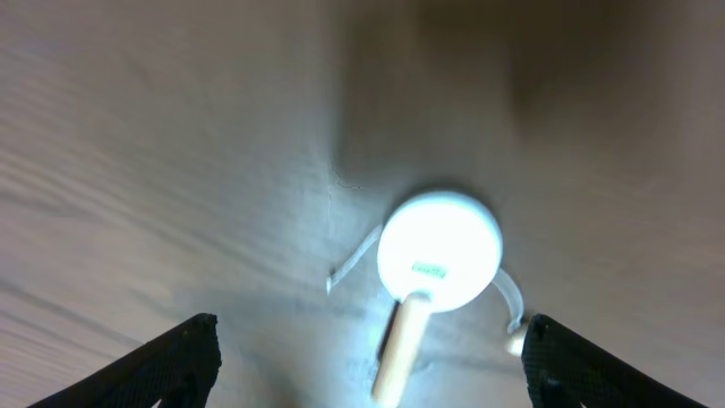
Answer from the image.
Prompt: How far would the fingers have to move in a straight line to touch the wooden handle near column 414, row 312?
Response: 0.067 metres

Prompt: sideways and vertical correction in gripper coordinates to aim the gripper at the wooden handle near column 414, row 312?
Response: right: 0.021 metres, down: 0.038 metres

